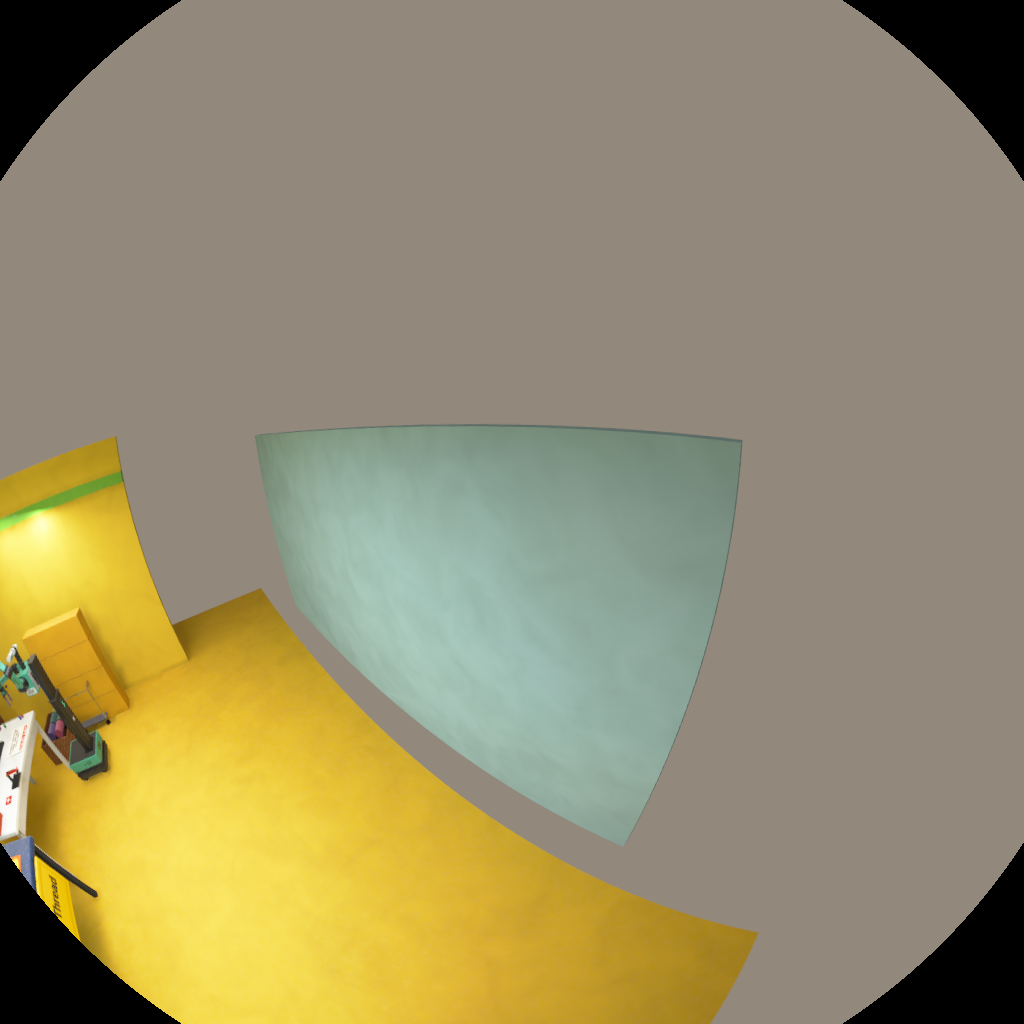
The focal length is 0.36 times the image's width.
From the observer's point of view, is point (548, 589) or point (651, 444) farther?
point (548, 589)

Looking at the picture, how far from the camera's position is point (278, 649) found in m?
3.53

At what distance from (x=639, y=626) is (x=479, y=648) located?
0.90 metres

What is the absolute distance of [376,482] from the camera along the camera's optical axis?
1.92 m

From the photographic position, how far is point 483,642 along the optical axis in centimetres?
170.5

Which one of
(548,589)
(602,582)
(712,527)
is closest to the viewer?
(712,527)

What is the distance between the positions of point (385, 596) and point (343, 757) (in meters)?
1.51

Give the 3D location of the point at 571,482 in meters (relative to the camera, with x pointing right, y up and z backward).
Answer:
(0.188, 0.093, -1.149)

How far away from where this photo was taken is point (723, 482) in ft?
2.77

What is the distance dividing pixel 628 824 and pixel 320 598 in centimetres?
337.2

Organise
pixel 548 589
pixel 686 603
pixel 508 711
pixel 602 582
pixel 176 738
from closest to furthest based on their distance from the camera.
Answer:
1. pixel 686 603
2. pixel 602 582
3. pixel 548 589
4. pixel 508 711
5. pixel 176 738

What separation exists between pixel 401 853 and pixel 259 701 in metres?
2.17

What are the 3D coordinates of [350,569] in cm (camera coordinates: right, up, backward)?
(-120.4, -42.9, -253.6)

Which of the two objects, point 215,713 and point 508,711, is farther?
point 215,713

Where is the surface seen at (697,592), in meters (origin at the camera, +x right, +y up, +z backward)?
(0.546, -0.237, -0.969)

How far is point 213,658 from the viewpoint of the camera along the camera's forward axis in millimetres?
3187

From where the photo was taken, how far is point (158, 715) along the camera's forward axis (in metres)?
2.13

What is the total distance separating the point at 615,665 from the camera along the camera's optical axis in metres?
1.24

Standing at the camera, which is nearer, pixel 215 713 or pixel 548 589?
pixel 548 589

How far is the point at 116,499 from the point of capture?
89.23 inches

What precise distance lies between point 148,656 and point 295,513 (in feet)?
9.42

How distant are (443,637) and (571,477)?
49.76 inches

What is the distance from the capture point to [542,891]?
1.31 m
